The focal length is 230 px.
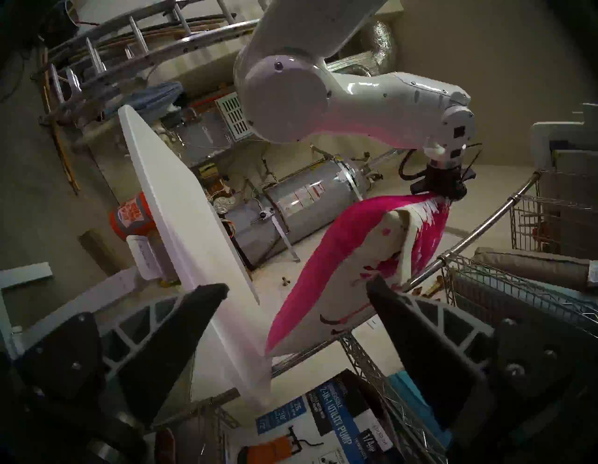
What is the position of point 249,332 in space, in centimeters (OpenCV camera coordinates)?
(-10.2, 23.4, 48.3)

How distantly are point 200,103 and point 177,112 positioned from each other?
0.217 m

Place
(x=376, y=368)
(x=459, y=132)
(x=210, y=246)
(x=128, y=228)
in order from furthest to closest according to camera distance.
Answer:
(x=128, y=228) > (x=210, y=246) > (x=376, y=368) > (x=459, y=132)

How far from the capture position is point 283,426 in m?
0.411

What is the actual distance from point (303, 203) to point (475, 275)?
170.8 cm

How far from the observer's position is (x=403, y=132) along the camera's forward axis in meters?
0.359

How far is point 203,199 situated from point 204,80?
1.609 metres

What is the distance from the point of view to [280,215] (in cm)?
211.7

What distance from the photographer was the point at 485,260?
58.2 centimetres

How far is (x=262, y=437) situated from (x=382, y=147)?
316.7 centimetres

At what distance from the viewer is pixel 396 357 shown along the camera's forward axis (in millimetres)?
899

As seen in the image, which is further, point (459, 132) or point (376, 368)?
point (376, 368)

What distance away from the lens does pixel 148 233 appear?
150.9 centimetres

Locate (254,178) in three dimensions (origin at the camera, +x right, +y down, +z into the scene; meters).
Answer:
(-0.434, -0.510, 2.397)

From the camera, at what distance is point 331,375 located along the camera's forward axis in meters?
0.961

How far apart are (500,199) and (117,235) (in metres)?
2.736

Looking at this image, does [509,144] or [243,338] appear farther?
[509,144]

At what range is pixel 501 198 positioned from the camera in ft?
4.837

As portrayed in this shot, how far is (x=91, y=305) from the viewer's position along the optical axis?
0.416 m

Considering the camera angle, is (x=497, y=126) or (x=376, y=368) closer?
(x=376, y=368)

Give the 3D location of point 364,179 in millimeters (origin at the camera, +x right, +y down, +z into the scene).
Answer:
(766, -524, 2472)

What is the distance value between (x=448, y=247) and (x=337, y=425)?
136.7 cm

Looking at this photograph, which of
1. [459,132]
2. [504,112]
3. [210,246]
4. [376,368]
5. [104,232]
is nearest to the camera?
[459,132]
